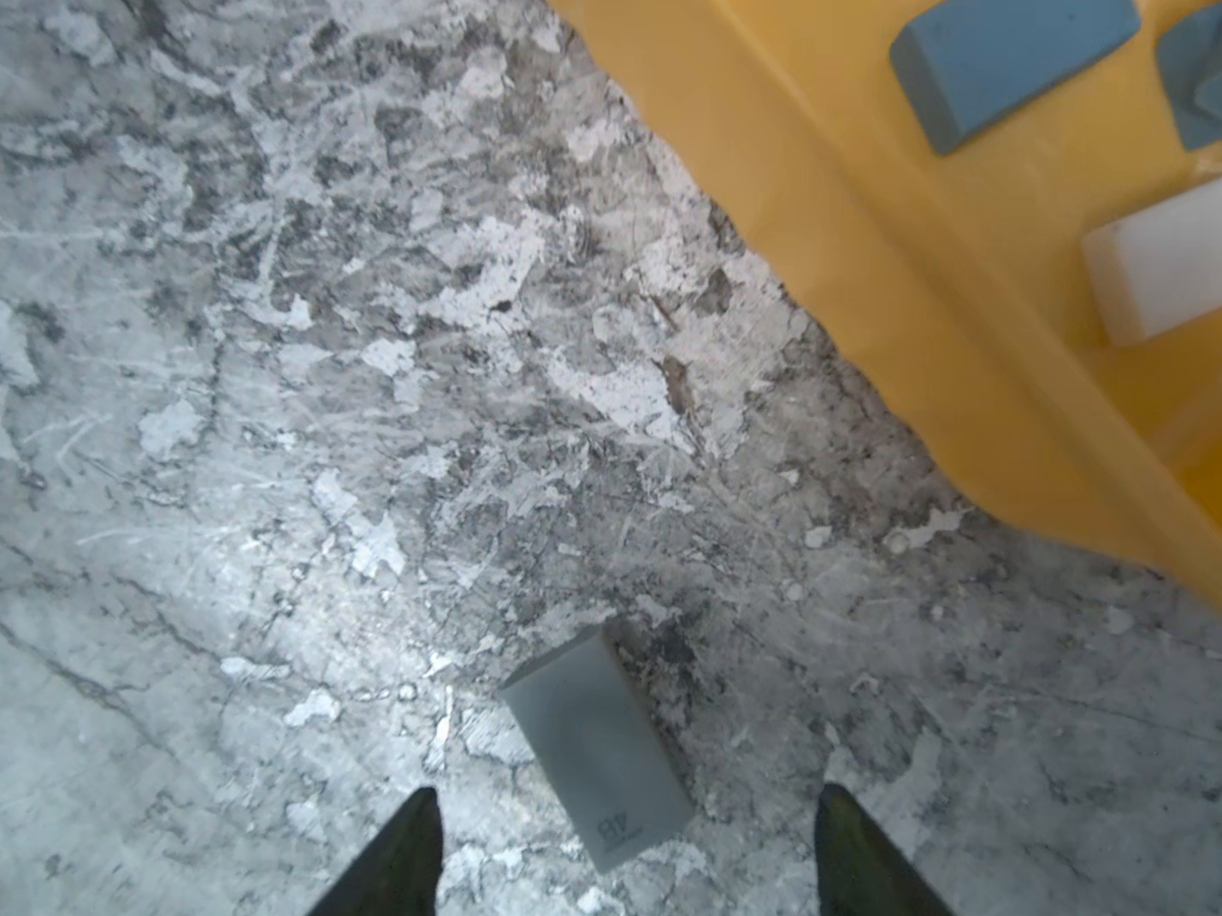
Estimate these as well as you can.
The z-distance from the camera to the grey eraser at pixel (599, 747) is 5 inches.
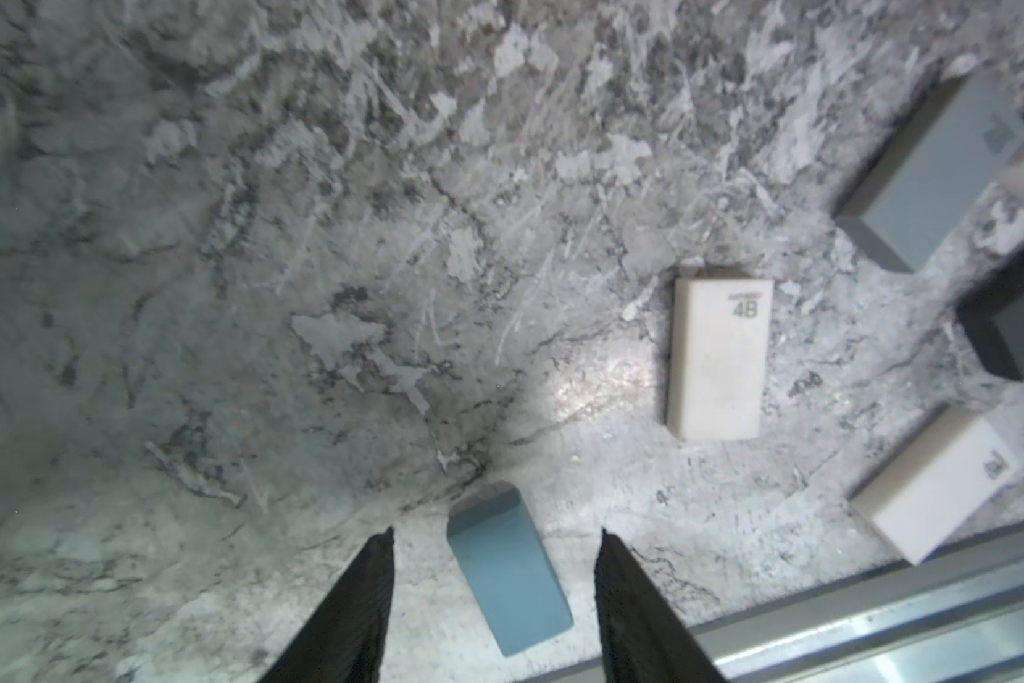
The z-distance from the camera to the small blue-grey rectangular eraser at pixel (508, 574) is 5 inches.
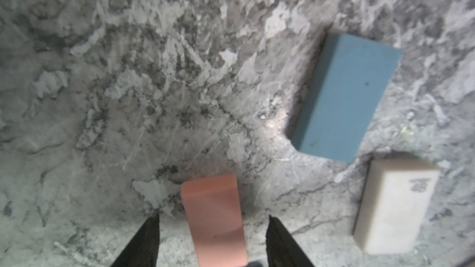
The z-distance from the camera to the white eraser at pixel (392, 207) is 4 inches.
